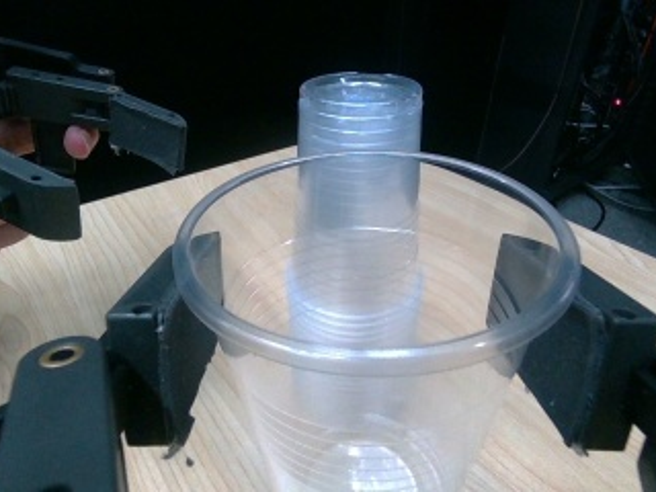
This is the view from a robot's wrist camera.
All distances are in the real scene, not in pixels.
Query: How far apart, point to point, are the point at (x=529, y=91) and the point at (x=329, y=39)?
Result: About 609mm, straight-line.
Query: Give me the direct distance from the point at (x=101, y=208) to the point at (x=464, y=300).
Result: They're about 464mm apart.
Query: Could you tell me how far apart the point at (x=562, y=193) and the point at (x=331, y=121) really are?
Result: Looks like 1646mm.
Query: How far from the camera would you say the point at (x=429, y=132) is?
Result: Its depth is about 1536mm.
